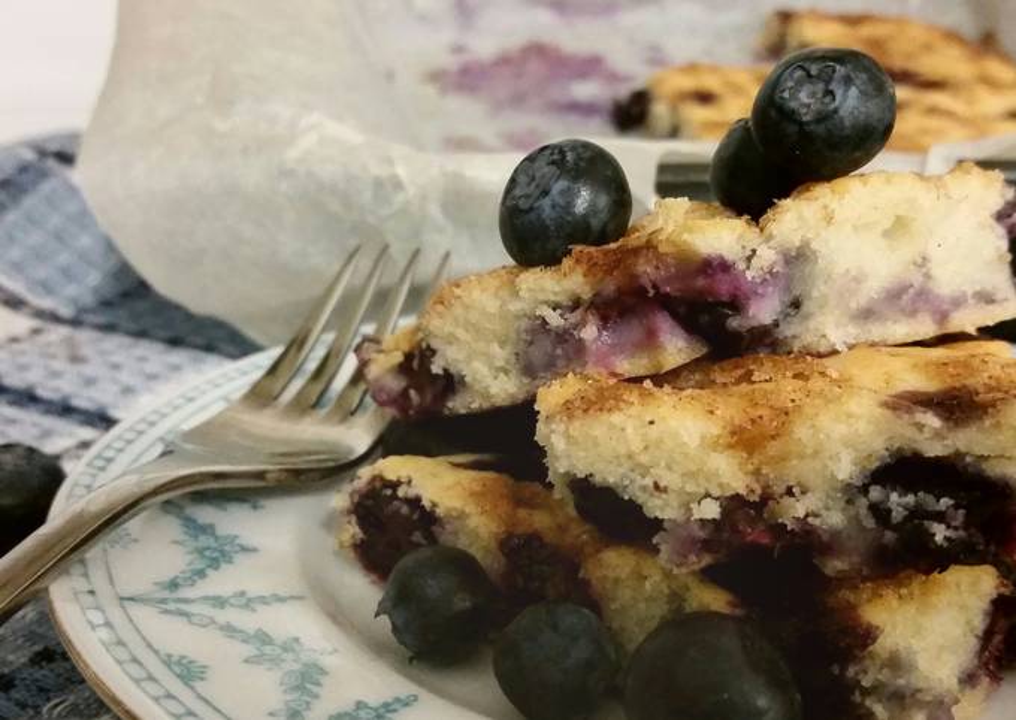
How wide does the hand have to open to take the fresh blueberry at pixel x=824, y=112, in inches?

0.6 inches

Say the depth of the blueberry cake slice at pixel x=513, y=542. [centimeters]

22.2 centimeters

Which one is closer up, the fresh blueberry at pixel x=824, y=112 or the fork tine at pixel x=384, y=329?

the fresh blueberry

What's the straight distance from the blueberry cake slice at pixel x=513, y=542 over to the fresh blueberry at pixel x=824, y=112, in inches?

2.4 inches

